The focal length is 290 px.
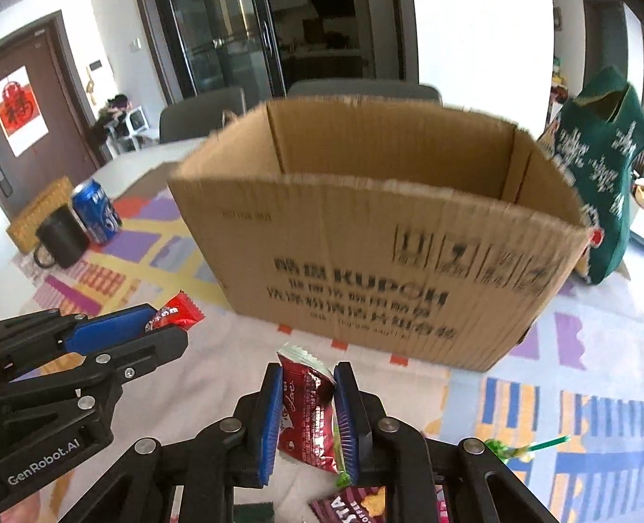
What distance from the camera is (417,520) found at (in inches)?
1.43

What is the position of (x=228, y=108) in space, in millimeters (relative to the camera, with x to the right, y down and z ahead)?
(-274, -475, 750)

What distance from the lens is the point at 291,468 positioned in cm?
15.7

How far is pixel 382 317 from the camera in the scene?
17.6 centimetres

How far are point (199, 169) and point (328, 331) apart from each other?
0.153 metres

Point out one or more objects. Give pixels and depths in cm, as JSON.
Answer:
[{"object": "crinkled dark-red snack wrapper", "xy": [307, 414], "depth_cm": 9.7}]

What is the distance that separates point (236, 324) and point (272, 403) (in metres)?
0.180

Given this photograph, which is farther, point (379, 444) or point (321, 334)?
point (321, 334)

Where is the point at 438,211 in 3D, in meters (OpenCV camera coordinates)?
(0.046, -0.021, 0.107)

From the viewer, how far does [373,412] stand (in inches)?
3.05

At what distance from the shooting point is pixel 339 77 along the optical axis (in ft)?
9.149

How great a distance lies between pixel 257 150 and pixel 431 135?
15.3cm

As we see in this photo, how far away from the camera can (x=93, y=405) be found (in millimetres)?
58

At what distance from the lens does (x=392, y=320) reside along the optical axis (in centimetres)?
17.5

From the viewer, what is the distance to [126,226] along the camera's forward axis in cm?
41.9

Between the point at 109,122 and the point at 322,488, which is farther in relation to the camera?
the point at 109,122

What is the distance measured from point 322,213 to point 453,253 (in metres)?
0.062

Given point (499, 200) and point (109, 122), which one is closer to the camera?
point (499, 200)
